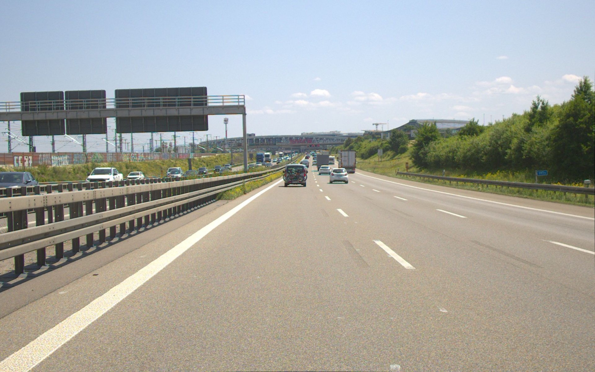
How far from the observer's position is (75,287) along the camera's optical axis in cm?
1369

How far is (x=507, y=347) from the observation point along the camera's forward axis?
9.11m

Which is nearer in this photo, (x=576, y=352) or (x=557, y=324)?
(x=576, y=352)

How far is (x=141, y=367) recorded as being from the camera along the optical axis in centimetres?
817

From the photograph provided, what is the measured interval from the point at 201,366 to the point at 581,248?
46.1 feet

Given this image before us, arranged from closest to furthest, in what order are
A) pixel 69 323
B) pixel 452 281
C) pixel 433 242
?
pixel 69 323
pixel 452 281
pixel 433 242

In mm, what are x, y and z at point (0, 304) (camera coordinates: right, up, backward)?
(-3326, -1370, -11976)

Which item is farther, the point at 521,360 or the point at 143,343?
the point at 143,343

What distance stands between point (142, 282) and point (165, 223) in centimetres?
1534

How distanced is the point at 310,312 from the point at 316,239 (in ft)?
38.4

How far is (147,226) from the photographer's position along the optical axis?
1060 inches

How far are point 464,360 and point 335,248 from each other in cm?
1197

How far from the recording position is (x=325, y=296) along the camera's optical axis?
12767mm

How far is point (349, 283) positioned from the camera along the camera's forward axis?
14325mm

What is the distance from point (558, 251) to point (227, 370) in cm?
1302

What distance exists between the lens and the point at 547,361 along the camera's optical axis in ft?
28.0

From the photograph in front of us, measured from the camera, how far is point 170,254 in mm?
18651

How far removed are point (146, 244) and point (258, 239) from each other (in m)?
2.68

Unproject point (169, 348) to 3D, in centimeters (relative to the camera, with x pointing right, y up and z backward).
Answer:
(-108, -140, -903)

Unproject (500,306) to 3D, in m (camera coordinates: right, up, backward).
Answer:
(2.32, -1.39, -11.98)

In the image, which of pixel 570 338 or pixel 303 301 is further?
pixel 303 301

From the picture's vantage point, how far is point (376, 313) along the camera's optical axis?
11247 millimetres

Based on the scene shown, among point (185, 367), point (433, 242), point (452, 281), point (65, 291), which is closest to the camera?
point (185, 367)
